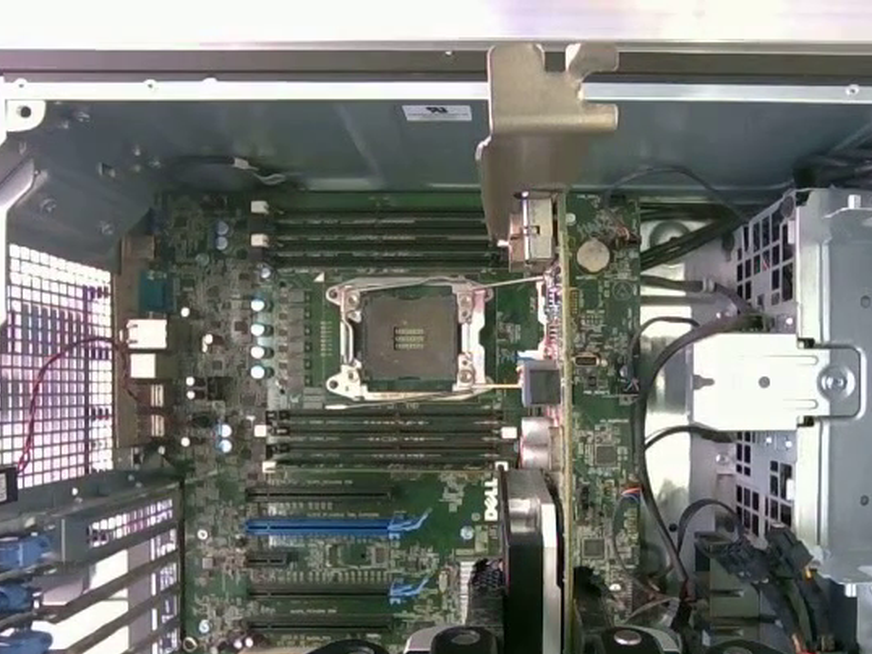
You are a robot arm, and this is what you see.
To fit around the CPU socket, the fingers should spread 9 cm.
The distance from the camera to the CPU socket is 39 cm.
